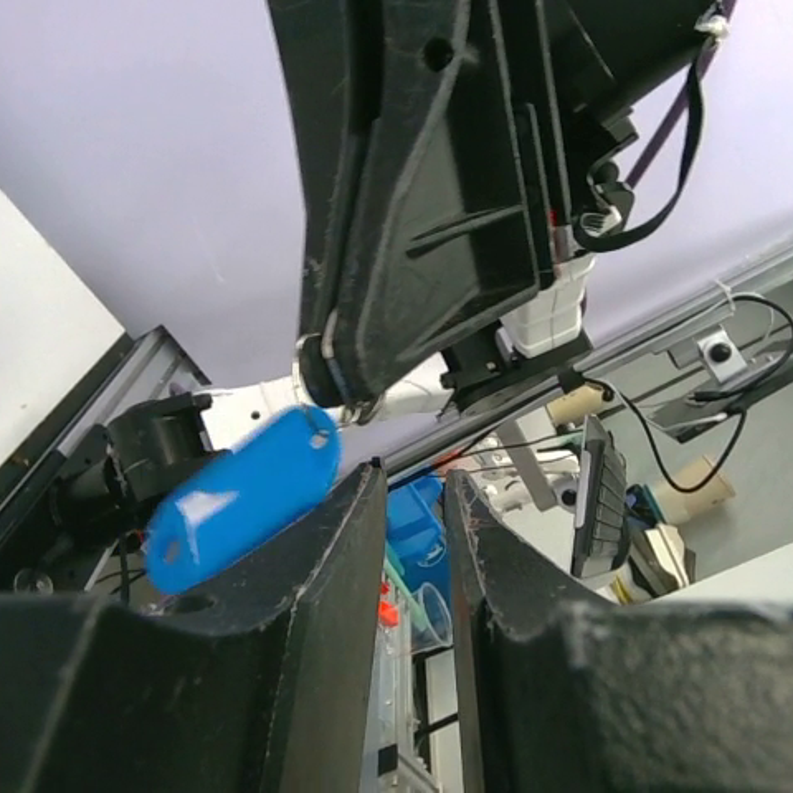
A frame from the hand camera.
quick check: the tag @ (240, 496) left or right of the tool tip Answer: left
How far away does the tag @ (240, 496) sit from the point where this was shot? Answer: 11.4 cm
